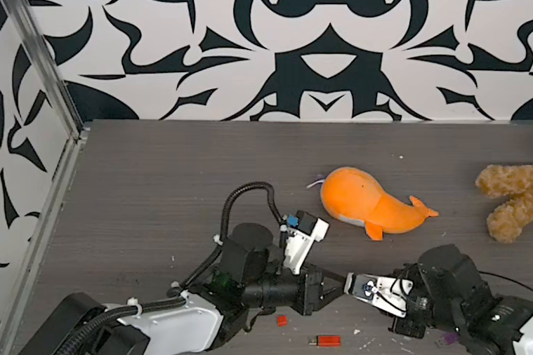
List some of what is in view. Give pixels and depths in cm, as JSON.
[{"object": "orange plush whale", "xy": [352, 193], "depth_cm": 102.1}]
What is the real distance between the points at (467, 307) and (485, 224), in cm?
40.2
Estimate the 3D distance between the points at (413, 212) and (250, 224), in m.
0.417
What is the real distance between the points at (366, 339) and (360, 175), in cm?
30.5
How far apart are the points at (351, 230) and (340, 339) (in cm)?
21.1
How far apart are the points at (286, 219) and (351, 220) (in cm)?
25.0
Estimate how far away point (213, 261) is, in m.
0.722
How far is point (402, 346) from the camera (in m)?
0.904
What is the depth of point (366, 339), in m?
0.913
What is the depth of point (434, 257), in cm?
67.5
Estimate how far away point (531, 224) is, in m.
1.028
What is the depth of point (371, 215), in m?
1.001
